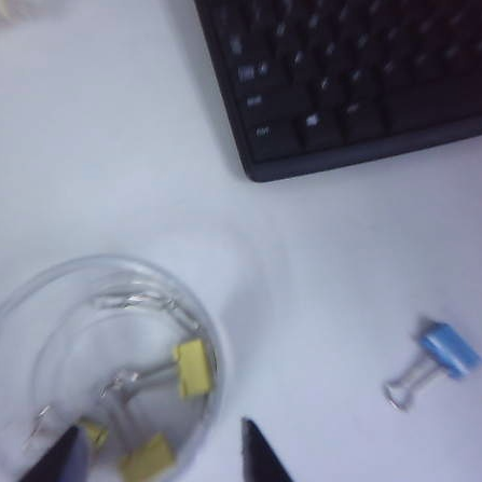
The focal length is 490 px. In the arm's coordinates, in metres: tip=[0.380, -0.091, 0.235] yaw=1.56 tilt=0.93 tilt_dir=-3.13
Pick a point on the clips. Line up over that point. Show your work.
Clips: at (195, 368)
Where the gripper would land: (202, 453)
Offset right in the image: about -0.003 m
Offset up in the image: about 0.038 m
Image right, in the arm's axes = (cos(yaw), sin(yaw)) = (cos(1.56), sin(1.56)) = (0.011, 1.000)
Image up, in the arm's axes = (-sin(yaw), cos(yaw)) = (-1.000, 0.011)
Move = offset right * image right + offset up * image up = -0.003 * (0.011, 1.000) + 0.038 * (-1.000, 0.011) = (-0.038, -0.003) m
Target = tip + move = (0.380, -0.091) + (-0.038, -0.003) = (0.342, -0.094) m
Distance to move = sqrt((-0.038)^2 + (-0.003)^2) = 0.038 m
Lined up already (within 0.02 m)? 0.038 >= 0.02, so no
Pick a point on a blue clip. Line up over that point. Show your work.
Blue clip: at (435, 359)
Where the gripper would land: (202, 453)
Offset right in the image: about 0.118 m
Offset up in the image: about 0.046 m
Image right, in the arm's axes = (cos(yaw), sin(yaw)) = (cos(1.56), sin(1.56)) = (0.011, 1.000)
Image up, in the arm's axes = (-sin(yaw), cos(yaw)) = (-1.000, 0.011)
Move = offset right * image right + offset up * image up = 0.118 * (0.011, 1.000) + 0.046 * (-1.000, 0.011) = (-0.045, 0.119) m
Target = tip + move = (0.380, -0.091) + (-0.045, 0.119) = (0.335, 0.028) m
Distance to move = sqrt((-0.045)^2 + 0.119^2) = 0.127 m
Lined up already (within 0.02 m)? 0.127 >= 0.02, so no
